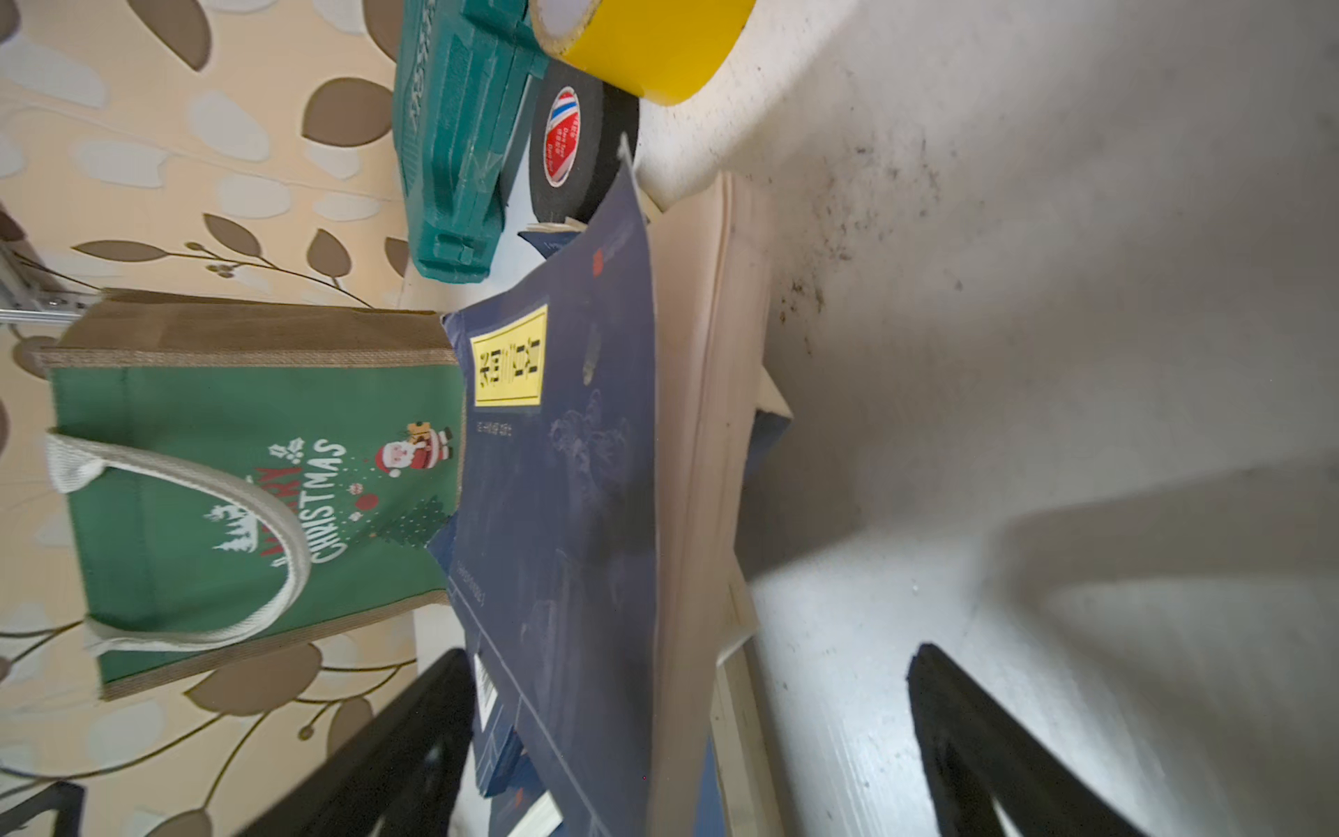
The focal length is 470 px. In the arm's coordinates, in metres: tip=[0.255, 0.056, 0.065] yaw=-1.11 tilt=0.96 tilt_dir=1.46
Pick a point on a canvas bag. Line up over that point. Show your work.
Canvas bag: at (253, 443)
Spot straight below the gripper: (683, 677)
Error right in the image ≈ -0.410 m
Error up in the image ≈ 0.024 m
Image right, in the arm's axes = (cos(yaw), sin(yaw)) = (cos(-1.11), sin(-1.11)) = (0.445, -0.896)
Image up, in the arm's axes = (-sin(yaw), cos(yaw)) = (0.896, 0.445)
Move = error right × image right + error up × image up = -0.410 × (0.445, -0.896) + 0.024 × (0.896, 0.445) = (-0.161, 0.378) m
New position = tip + move = (0.255, 0.056) + (-0.161, 0.378) = (0.094, 0.434) m
Length of the move = √((-0.161)² + 0.378²) = 0.411 m
Lined up before the move (within 0.02 m)? 0.411 ≥ 0.02, so no
